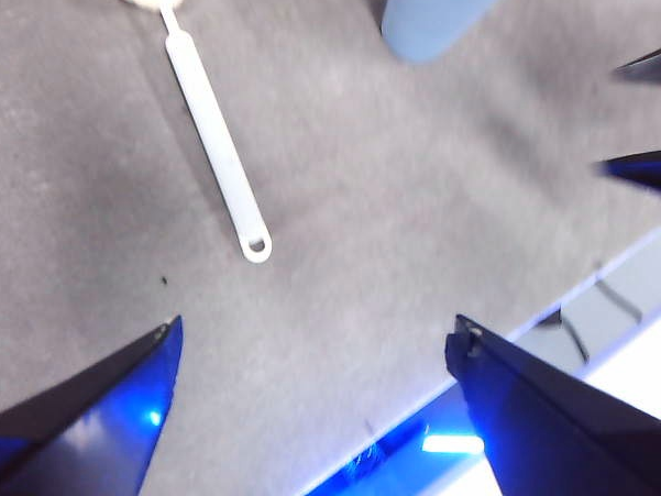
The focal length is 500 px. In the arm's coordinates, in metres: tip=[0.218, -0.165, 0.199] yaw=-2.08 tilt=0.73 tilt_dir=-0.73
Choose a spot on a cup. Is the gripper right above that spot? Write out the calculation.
Cup: pixel (436, 13)
Spot straight below the gripper: (259, 379)
Gap right in the picture ≈ 0.108 m
Gap up in the picture ≈ 0.241 m
Picture right, in the arm's axes = (cos(yaw), sin(yaw)) = (cos(-2.08), sin(-2.08)) = (-0.487, -0.873)
Picture up, in the arm's axes = (-sin(yaw), cos(yaw)) = (0.873, -0.487)
Move = gap right × picture right + gap up × picture up = 0.108 × (-0.487, -0.873) + 0.241 × (0.873, -0.487) = (0.158, -0.212) m
Goal = tip + move = (0.218, -0.165) + (0.158, -0.212) = (0.376, -0.377) m
Length of the move = √(0.158² + (-0.212)²) = 0.264 m
Lined up (within 0.02 m)? 0.264 ≥ 0.02, so no
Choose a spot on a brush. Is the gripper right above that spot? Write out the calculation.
Brush: pixel (216, 145)
Spot straight below the gripper: (259, 379)
Gap right in the picture ≈ -0.035 m
Gap up in the picture ≈ 0.147 m
Picture right, in the arm's axes = (cos(yaw), sin(yaw)) = (cos(-2.08), sin(-2.08)) = (-0.487, -0.873)
Picture up, in the arm's axes = (-sin(yaw), cos(yaw)) = (0.873, -0.487)
Move = gap right × picture right + gap up × picture up = -0.035 × (-0.487, -0.873) + 0.147 × (0.873, -0.487) = (0.145, -0.041) m
Goal = tip + move = (0.218, -0.165) + (0.145, -0.041) = (0.363, -0.206) m
Length of the move = √(0.145² + (-0.041)²) = 0.151 m
Lined up (within 0.02 m)? 0.151 ≥ 0.02, so no
